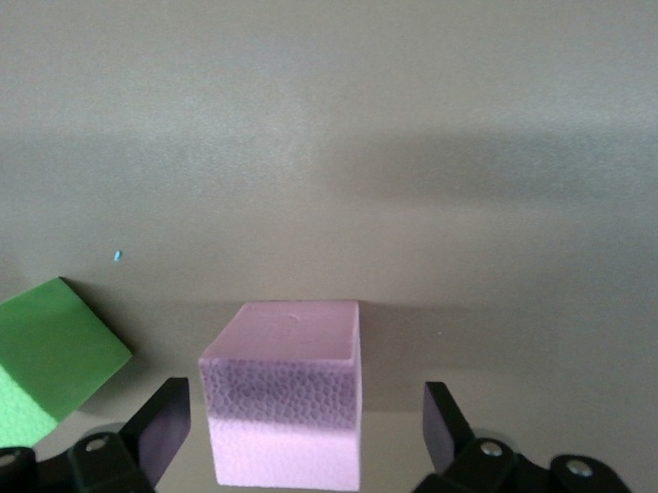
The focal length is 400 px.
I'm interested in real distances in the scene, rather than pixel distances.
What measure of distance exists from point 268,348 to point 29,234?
15.7 cm

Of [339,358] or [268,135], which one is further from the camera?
[268,135]

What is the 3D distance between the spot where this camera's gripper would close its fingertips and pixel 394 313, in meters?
0.07

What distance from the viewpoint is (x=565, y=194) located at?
0.19 metres

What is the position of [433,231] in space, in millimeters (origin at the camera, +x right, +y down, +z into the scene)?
(50, -9, 195)

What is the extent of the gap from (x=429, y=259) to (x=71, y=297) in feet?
0.63

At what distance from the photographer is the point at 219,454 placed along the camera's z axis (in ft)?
0.53

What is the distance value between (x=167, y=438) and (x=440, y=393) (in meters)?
0.09

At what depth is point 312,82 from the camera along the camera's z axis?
0.601 feet

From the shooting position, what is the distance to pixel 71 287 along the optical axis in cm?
22.0

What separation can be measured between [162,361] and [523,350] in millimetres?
198

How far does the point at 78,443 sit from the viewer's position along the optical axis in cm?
10.5

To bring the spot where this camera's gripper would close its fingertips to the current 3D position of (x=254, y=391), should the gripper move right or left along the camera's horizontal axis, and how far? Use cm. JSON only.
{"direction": "left", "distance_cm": 2.0}

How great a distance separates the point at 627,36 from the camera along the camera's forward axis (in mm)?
169

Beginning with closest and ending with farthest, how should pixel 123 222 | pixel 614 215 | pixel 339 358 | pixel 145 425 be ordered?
pixel 145 425 < pixel 339 358 < pixel 614 215 < pixel 123 222

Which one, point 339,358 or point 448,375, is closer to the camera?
point 339,358

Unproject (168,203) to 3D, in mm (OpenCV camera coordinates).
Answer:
(-84, -24, 203)

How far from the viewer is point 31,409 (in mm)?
169

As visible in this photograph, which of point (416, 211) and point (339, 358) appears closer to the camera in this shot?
point (339, 358)

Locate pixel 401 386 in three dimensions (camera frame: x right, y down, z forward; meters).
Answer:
(0.038, 0.074, 0.217)

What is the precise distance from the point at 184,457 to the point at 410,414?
0.461ft

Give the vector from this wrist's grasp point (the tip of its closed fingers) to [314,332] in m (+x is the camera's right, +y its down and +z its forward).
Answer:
(0.003, -0.027, 0.007)

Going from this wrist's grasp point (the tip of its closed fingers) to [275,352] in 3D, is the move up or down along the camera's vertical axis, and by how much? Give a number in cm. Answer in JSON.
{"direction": "up", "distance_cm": 2.3}

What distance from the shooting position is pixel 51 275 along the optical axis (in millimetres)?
219

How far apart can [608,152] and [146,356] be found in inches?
10.20

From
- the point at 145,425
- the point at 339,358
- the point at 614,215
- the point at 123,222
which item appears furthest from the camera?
the point at 123,222

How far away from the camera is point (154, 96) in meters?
0.19
